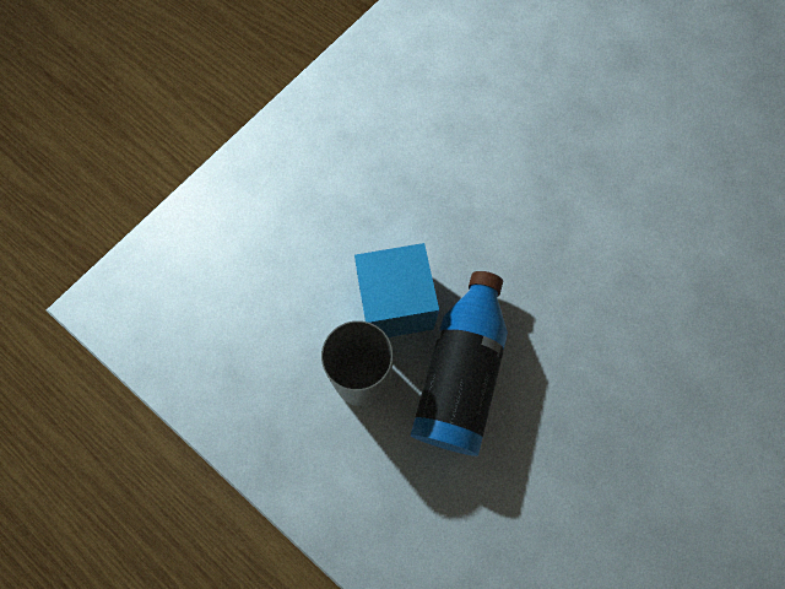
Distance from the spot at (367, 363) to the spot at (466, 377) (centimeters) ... 10.1cm
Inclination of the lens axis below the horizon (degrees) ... 71 deg
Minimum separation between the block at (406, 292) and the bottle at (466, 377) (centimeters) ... 0.5cm
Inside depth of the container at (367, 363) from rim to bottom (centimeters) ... 8.8cm
